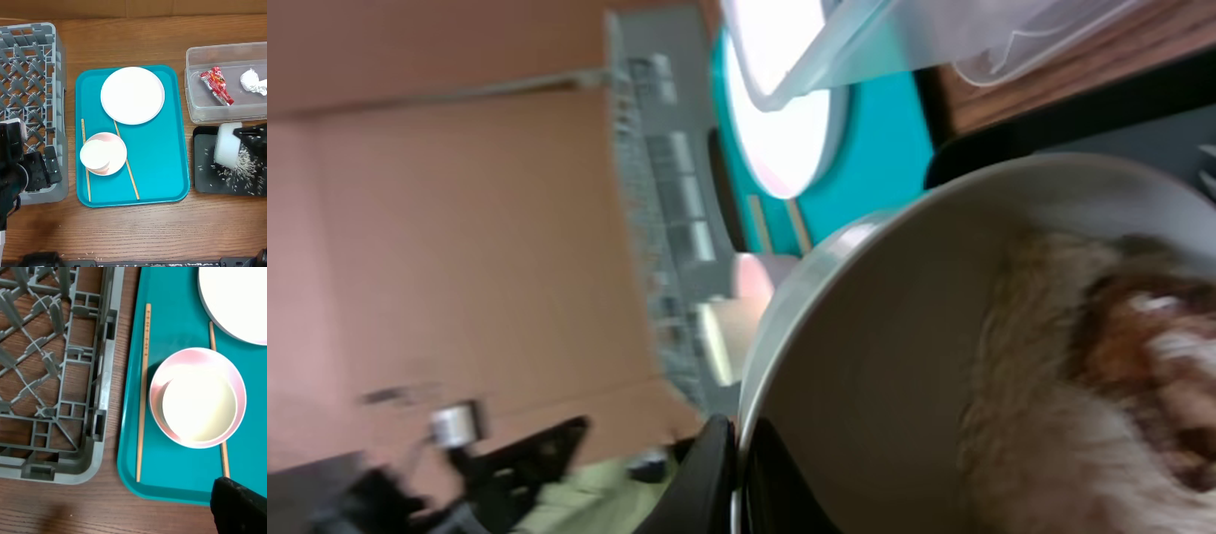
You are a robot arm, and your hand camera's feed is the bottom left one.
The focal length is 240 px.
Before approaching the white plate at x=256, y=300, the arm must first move 22.9 centimeters right and 5.1 centimeters up.
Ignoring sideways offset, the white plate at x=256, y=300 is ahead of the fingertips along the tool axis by 30.3 centimeters.
